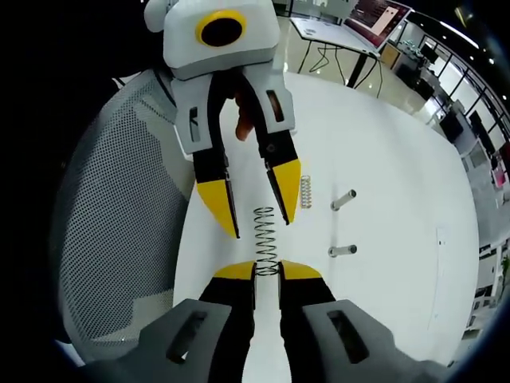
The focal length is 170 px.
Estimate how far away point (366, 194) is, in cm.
26.9
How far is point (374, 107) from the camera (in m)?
0.395
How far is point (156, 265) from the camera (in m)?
0.208
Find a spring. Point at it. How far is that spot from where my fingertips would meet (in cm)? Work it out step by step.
Where the fingertips would meet: at (266, 265), depth ≈ 12.5 cm
Spring: at (305, 185), depth ≈ 26.0 cm
Forward = object depth − fingertip depth = 26.0 − 12.5 = 13.5 cm
Right of the fingertips ≈ 6.5 cm
Down from the fingertips ≈ -6.6 cm
Total distance = √(forward² + right² + down²) = √(13.5² + 6.5² + (-6.6)²) = 16.4 cm
